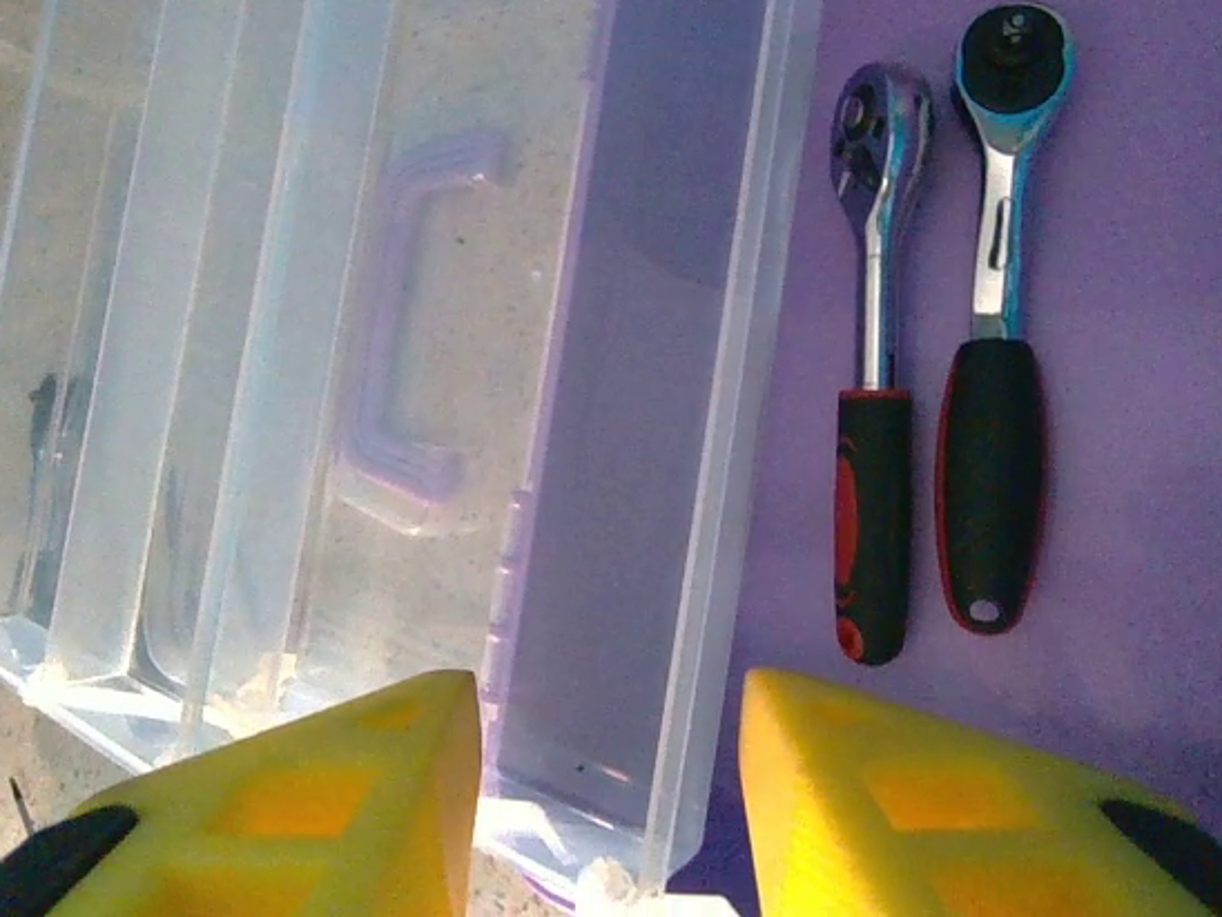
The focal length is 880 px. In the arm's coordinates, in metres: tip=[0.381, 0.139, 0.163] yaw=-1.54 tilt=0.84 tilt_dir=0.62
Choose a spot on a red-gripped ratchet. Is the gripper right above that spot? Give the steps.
Red-gripped ratchet: at (875, 516)
Where the gripper would land: (924, 629)
Gap right in the picture ≈ -0.005 m
Gap up in the picture ≈ 0.028 m
Picture right, in the arm's axes = (cos(yaw), sin(yaw)) = (cos(-1.54), sin(-1.54)) = (0.031, -1.000)
Picture up, in the arm's axes = (-sin(yaw), cos(yaw)) = (1.000, 0.031)
Move = gap right × picture right + gap up × picture up = -0.005 × (0.031, -1.000) + 0.028 × (1.000, 0.031) = (0.028, 0.006) m
New position = tip + move = (0.381, 0.139) + (0.028, 0.006) = (0.409, 0.145) m
Distance to move = √(0.028² + 0.006²) = 0.029 m
Lined up (within 0.02 m)? 0.029 ≥ 0.02, so no
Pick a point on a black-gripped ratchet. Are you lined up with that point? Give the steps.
Black-gripped ratchet: at (991, 483)
Where the gripper would land: (924, 629)
Gap right in the picture ≈ 0.021 m
Gap up in the picture ≈ 0.034 m
Picture right, in the arm's axes = (cos(yaw), sin(yaw)) = (cos(-1.54), sin(-1.54)) = (0.031, -1.000)
Picture up, in the arm's axes = (-sin(yaw), cos(yaw)) = (1.000, 0.031)
Move = gap right × picture right + gap up × picture up = 0.021 × (0.031, -1.000) + 0.034 × (1.000, 0.031) = (0.035, -0.020) m
New position = tip + move = (0.381, 0.139) + (0.035, -0.020) = (0.416, 0.119) m
Distance to move = √(0.035² + (-0.020)²) = 0.040 m
Lined up (within 0.02 m)? 0.040 ≥ 0.02, so no
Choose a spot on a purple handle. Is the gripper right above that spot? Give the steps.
Purple handle: at (380, 322)
Where the gripper would land: (924, 629)
Gap right in the picture ≈ -0.191 m
Gap up in the picture ≈ 0.110 m
Picture right, in the arm's axes = (cos(yaw), sin(yaw)) = (cos(-1.54), sin(-1.54)) = (0.031, -1.000)
Picture up, in the arm's axes = (-sin(yaw), cos(yaw)) = (1.000, 0.031)
Move = gap right × picture right + gap up × picture up = -0.191 × (0.031, -1.000) + 0.110 × (1.000, 0.031) = (0.104, 0.194) m
New position = tip + move = (0.381, 0.139) + (0.104, 0.194) = (0.485, 0.333) m
Distance to move = √(0.104² + 0.194²) = 0.220 m
Lined up (within 0.02 m)? 0.220 ≥ 0.02, so no
